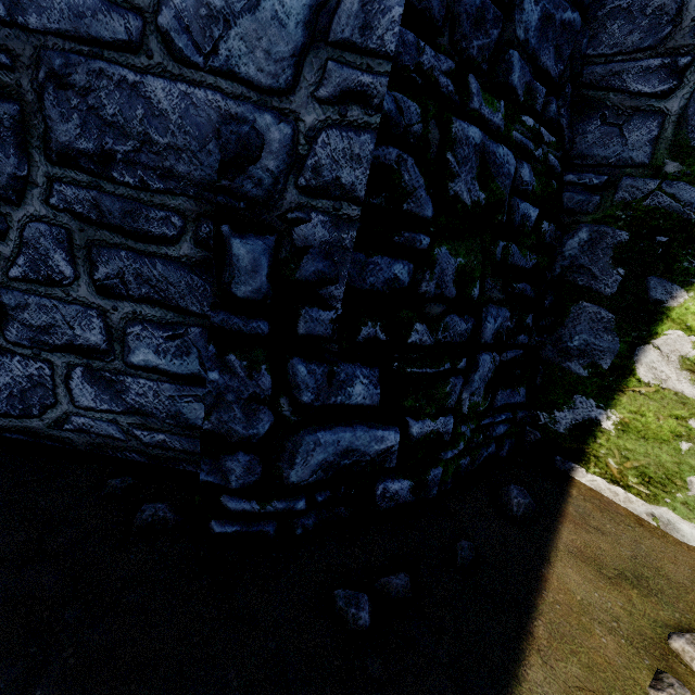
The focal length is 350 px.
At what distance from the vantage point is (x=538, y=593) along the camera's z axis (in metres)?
2.25

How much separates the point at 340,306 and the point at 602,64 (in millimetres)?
3264

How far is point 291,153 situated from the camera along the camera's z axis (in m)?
1.77

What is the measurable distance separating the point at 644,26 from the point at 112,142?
4015 millimetres

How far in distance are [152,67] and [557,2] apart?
3125 millimetres

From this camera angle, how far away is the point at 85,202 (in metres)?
1.89

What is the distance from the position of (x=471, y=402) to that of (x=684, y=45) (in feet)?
10.3

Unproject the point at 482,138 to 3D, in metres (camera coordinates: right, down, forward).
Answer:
(0.92, -1.43, 2.37)

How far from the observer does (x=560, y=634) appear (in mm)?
2033

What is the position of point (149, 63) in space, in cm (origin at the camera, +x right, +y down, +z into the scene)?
(-94, -135, 165)

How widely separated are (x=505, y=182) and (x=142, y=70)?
92.5 inches

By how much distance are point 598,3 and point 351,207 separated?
10.7 ft

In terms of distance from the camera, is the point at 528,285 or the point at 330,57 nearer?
the point at 330,57

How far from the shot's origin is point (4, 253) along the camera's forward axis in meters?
2.01

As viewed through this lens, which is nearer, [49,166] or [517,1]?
[49,166]

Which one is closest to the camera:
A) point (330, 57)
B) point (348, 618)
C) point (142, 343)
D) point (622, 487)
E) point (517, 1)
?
point (330, 57)

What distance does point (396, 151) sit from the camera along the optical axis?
6.76ft

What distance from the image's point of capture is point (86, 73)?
1676mm

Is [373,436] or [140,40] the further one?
[373,436]

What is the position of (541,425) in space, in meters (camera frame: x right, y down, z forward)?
(2.05, 0.82, 3.68)

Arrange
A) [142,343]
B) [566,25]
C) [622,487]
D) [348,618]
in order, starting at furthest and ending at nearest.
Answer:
1. [622,487]
2. [566,25]
3. [142,343]
4. [348,618]

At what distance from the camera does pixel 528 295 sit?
3.17 meters

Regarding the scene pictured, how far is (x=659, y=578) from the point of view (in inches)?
101
